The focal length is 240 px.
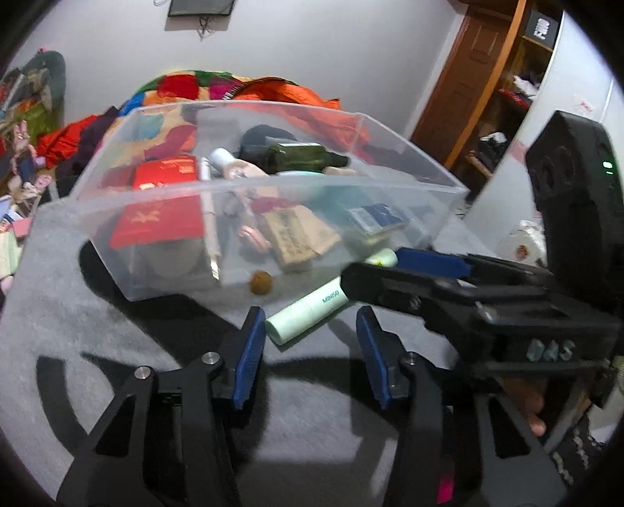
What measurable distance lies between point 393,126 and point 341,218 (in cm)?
247.1

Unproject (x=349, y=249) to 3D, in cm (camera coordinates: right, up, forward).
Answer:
(2.5, 0.1, 16.1)

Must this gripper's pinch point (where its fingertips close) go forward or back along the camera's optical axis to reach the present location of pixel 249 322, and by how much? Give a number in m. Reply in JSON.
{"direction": "back", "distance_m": 0.031}

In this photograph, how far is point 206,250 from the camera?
0.358 feet

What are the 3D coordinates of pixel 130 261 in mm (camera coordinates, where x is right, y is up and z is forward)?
(-88, -4, 91)

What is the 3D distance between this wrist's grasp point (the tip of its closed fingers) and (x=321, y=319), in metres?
0.007

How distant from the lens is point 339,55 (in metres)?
1.358

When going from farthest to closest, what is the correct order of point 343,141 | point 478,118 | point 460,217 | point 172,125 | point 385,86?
point 385,86
point 460,217
point 478,118
point 343,141
point 172,125

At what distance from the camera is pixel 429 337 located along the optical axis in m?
0.145

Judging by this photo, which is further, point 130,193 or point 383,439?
point 383,439

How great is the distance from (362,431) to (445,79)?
2557 mm

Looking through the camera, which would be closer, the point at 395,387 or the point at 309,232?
the point at 395,387

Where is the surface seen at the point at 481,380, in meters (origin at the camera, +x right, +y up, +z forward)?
(0.052, -0.040, 0.052)

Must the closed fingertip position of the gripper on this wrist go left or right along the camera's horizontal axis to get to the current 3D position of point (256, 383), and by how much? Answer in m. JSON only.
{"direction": "left", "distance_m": 0.027}

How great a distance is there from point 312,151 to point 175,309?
17.2 cm

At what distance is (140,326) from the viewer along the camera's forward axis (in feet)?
0.330

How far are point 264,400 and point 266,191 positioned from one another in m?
0.096

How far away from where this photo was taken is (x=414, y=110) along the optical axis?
1991mm

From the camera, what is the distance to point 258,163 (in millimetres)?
217

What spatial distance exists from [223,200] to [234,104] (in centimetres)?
15.6

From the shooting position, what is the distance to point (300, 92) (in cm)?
45.3

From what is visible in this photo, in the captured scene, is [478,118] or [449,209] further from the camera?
[478,118]

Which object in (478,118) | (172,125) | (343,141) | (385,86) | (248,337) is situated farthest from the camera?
(385,86)

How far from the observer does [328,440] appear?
8.7cm

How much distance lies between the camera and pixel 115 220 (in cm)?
7.3

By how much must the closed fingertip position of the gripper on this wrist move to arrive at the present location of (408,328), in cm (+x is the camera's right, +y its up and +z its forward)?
(6.5, -1.7, 1.6)

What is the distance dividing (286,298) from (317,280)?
2.6cm
